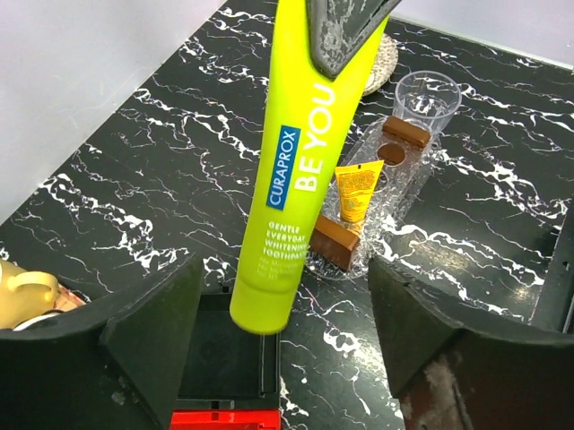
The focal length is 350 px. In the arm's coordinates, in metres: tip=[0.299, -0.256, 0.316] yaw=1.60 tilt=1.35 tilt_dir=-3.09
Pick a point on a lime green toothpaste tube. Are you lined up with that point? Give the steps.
Lime green toothpaste tube: pixel (309, 111)
Spot straight below the gripper: (283, 263)
Error right in the image ≈ 0.013 m
Error up in the image ≈ 0.042 m
Image right, in the arm's axes = (cos(yaw), sin(yaw)) = (cos(1.60), sin(1.60)) = (-0.029, 1.000)
Image up, in the arm's axes = (-sin(yaw), cos(yaw)) = (-1.000, -0.029)
Move = error right * image right + error up * image up = 0.013 * (-0.029, 1.000) + 0.042 * (-1.000, -0.029) = (-0.042, 0.012) m
Target = tip + move = (0.299, -0.256) + (-0.042, 0.012) = (0.257, -0.244) m
Distance to move = sqrt((-0.042)^2 + 0.012^2) = 0.044 m
Lined up (within 0.02 m)? 0.044 >= 0.02, so no
